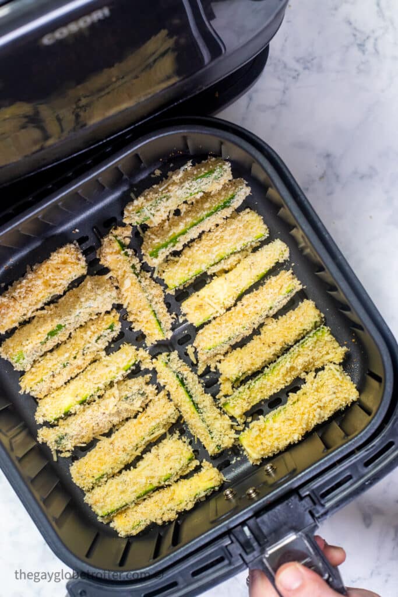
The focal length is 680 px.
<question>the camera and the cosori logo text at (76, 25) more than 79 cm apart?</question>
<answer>Nope.</answer>
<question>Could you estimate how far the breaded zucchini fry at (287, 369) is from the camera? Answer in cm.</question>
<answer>52.7 cm.</answer>
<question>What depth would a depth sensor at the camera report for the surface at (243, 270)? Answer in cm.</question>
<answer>53.3 cm.</answer>
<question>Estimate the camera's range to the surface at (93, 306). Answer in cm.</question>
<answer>53.3 cm.</answer>
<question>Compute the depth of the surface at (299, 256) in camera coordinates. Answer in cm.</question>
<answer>53.3 cm.</answer>
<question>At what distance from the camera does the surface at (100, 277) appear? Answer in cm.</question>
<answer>54.0 cm.</answer>
